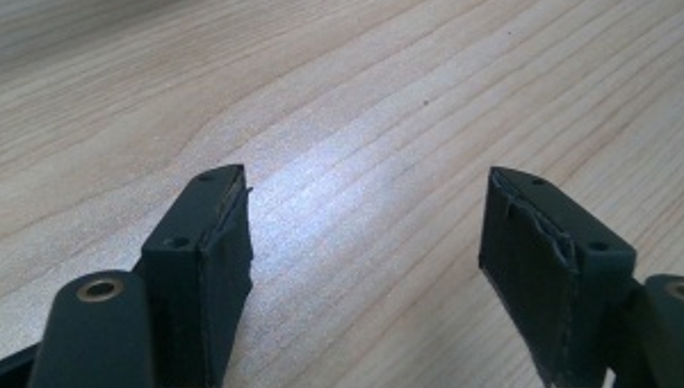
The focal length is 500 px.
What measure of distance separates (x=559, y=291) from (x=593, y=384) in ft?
0.056

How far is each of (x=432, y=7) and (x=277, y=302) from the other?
0.112 metres

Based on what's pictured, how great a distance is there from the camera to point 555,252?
78 millimetres

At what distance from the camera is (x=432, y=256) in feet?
0.421

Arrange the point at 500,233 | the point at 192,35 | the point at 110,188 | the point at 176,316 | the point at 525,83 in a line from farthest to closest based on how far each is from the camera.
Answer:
the point at 525,83, the point at 192,35, the point at 110,188, the point at 500,233, the point at 176,316

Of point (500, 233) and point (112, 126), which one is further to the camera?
point (112, 126)

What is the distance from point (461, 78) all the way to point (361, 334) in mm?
88

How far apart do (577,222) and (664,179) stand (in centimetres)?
10.2

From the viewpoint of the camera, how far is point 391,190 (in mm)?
134

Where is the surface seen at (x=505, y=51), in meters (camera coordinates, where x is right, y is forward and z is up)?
(0.054, 0.167, 0.047)

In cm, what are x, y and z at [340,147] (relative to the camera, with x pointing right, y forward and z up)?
(0.0, 13.7, 1.3)

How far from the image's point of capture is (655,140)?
0.165 meters

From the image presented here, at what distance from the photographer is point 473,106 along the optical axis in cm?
15.4

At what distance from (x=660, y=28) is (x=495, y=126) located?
0.309ft

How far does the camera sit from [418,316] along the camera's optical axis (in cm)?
12.1

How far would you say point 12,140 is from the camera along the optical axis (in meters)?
0.117

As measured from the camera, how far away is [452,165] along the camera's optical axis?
14.2 cm

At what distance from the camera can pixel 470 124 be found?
0.493 feet

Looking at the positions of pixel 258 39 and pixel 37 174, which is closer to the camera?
pixel 37 174

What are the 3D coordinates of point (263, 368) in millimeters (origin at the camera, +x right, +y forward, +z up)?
(-17, 108, -39)

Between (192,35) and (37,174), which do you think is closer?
(37,174)

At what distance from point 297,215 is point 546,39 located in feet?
0.368

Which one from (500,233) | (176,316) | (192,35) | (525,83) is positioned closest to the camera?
(176,316)
